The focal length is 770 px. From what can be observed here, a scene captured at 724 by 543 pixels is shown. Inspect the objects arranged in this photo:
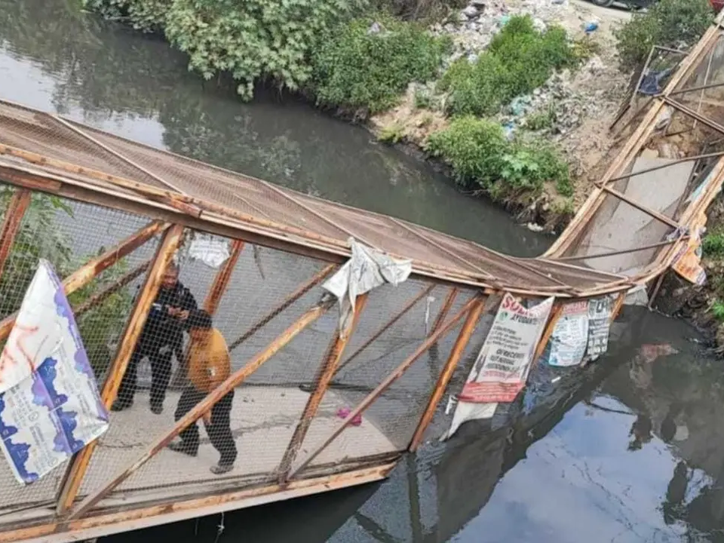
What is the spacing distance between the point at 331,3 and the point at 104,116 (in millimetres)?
5827

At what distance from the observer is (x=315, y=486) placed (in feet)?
19.4

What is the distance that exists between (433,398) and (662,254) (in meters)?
5.58

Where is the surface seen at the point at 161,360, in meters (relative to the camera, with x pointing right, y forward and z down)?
(-1.36, 5.21, 0.60)

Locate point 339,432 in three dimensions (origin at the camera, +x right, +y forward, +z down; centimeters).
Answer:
(-17, 594, 124)

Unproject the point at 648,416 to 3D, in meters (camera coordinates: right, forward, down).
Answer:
(3.50, 9.58, 1.78)

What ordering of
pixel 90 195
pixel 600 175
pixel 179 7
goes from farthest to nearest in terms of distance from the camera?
pixel 179 7 > pixel 600 175 > pixel 90 195

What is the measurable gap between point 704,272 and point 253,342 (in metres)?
7.65

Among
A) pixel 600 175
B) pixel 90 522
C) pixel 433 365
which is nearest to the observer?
pixel 90 522

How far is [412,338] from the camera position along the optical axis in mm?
6941

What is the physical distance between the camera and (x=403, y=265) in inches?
204

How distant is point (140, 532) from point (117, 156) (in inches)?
104

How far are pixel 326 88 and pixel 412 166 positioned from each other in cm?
290

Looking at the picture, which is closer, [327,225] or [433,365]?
[327,225]

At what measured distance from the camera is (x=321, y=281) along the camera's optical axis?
5.71 m

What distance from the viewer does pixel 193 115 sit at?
56.9 feet

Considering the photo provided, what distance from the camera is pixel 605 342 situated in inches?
378

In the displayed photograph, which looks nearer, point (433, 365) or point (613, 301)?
point (433, 365)

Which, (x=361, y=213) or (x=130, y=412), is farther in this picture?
(x=361, y=213)

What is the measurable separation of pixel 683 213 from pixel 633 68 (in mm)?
6024

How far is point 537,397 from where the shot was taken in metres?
9.26

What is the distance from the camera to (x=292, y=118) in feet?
59.4

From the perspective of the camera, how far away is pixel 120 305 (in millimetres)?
5855
